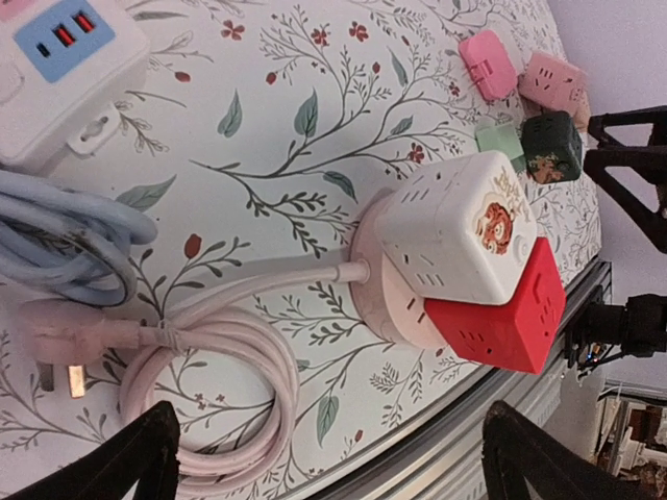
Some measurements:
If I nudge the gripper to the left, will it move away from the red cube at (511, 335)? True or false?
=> True
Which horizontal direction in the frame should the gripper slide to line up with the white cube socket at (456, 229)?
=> Right
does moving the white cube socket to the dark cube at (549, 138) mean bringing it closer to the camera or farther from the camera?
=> Farther
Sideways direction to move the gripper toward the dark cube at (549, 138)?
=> Right
